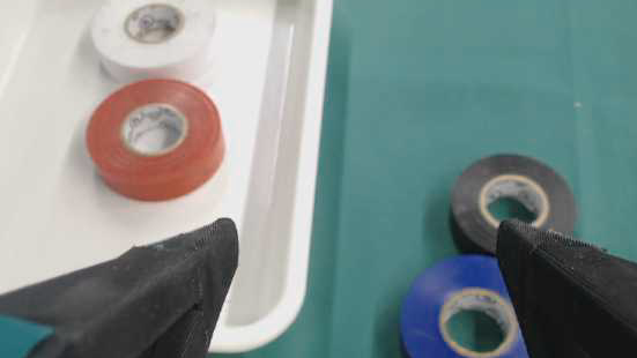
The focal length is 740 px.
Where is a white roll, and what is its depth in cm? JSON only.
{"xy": [153, 32], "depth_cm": 47.0}
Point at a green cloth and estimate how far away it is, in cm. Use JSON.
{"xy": [582, 53], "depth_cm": 48.3}
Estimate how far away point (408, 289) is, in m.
0.388
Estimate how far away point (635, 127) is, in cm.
45.1
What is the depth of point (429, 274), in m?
0.372
